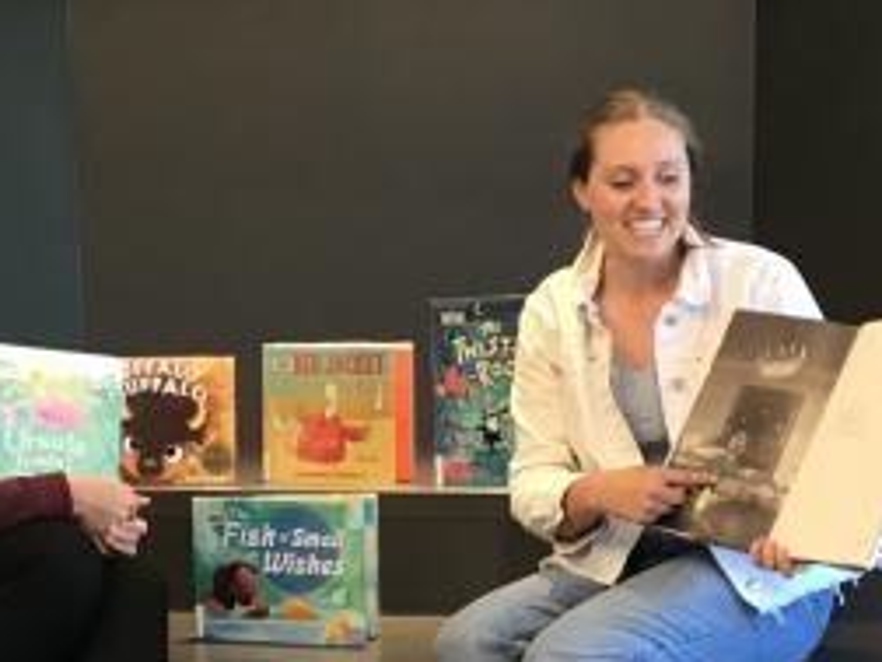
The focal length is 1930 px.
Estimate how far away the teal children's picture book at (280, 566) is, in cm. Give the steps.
Endpoints: (193, 568), (378, 568)
Physical span ≈ 27.7 cm
Apparent span = 378 - 193 = 185 px
Depth = focal length · physical span / apparent span = 1930 · 27.7 / 185 = 289.0 cm
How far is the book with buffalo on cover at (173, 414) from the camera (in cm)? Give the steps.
Endpoints: (179, 356), (179, 488)
Physical span ≈ 22.2 cm
Apparent span = 488 - 356 = 132 px
Depth = focal length · physical span / apparent span = 1930 · 22.2 / 132 = 324.6 cm
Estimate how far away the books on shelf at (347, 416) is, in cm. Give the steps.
Endpoints: (261, 416), (415, 416)
Physical span ≈ 25.3 cm
Apparent span = 415 - 261 = 154 px
Depth = focal length · physical span / apparent span = 1930 · 25.3 / 154 = 317.1 cm
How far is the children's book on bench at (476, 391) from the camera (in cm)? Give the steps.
Endpoints: (478, 297), (466, 488)
Physical span ≈ 31.6 cm
Apparent span = √((478 - 466)² + (488 - 297)²) = 191 px
Depth = focal length · physical span / apparent span = 1930 · 31.6 / 191 = 319.3 cm
